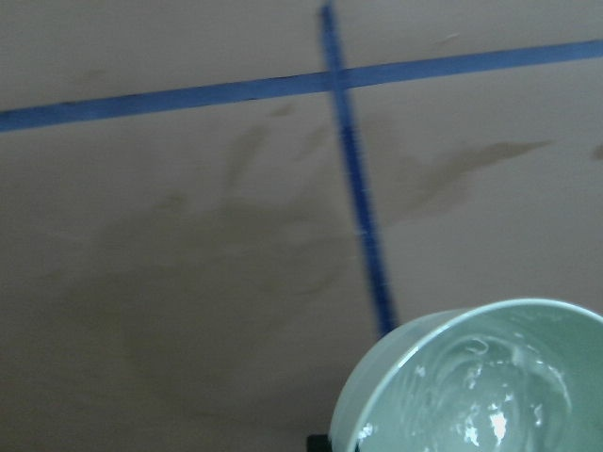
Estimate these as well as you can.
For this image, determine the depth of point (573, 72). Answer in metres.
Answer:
0.249
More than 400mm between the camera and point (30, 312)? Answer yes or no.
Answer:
No.
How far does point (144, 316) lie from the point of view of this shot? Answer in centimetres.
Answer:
22.0
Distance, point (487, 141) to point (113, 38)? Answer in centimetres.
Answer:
20.6
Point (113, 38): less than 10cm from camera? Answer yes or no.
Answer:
No.
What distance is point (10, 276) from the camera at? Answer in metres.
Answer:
0.206
